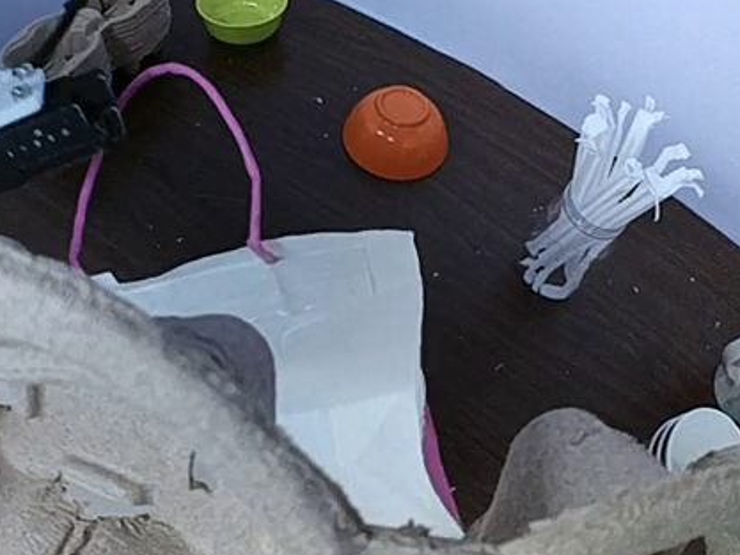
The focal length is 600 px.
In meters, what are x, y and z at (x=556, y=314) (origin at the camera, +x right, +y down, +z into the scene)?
(0.186, 0.036, 0.583)

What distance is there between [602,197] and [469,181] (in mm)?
216

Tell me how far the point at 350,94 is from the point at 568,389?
0.408 meters

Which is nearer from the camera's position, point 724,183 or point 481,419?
point 481,419

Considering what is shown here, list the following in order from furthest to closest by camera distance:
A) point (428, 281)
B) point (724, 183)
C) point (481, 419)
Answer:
point (724, 183) > point (428, 281) > point (481, 419)

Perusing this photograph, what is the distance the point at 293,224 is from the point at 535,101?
36.0cm

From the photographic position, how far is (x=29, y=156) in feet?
0.577

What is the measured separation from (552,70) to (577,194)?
0.277m

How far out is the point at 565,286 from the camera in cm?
57.4

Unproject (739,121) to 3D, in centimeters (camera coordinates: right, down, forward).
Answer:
(41.2, -17.2, 57.0)

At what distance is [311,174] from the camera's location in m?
0.623

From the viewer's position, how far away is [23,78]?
7.06 inches

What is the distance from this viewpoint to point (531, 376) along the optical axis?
548 mm

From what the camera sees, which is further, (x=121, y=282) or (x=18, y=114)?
(x=121, y=282)

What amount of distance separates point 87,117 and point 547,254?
471 millimetres

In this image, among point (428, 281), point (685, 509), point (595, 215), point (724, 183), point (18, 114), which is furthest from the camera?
point (724, 183)

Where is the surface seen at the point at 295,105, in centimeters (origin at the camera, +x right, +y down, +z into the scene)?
(-8.3, -19.8, 66.8)

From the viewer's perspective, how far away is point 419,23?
0.750 meters

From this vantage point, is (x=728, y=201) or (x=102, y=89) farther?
(x=728, y=201)

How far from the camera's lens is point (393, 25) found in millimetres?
771

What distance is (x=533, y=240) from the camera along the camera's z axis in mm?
595

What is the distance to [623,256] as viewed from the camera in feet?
2.068

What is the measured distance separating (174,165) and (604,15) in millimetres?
496
